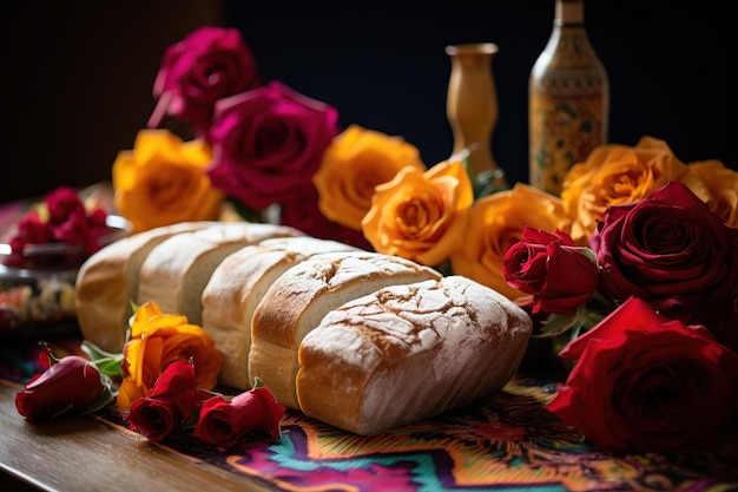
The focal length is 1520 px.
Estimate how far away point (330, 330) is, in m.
0.87
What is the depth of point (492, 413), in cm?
89.2
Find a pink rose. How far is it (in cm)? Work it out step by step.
Location: (269, 144)
Endpoints: (215, 185), (323, 103)
Apparent span = √((323 − 215)² + (185 − 103)²) = 136 px
Physical span ≈ 10.0 cm
Distance = focal length × physical span / apparent span = 1520 × 10.0 / 136 = 111.8 cm
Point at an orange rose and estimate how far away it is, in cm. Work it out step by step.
Location: (615, 181)
Endpoints: (565, 209), (670, 149)
Apparent span = √((670 − 565)² + (209 − 149)²) = 121 px
Physical span ≈ 7.5 cm
Distance = focal length × physical span / apparent span = 1520 × 7.5 / 121 = 94.2 cm
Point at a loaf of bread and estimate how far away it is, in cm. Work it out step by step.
Location: (409, 354)
Endpoints: (298, 387), (529, 319)
Apparent span = √((529 − 298)² + (387 − 319)²) = 241 px
Physical span ≈ 13.8 cm
Distance = focal length × physical span / apparent span = 1520 × 13.8 / 241 = 87.0 cm
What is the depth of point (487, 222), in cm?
96.3
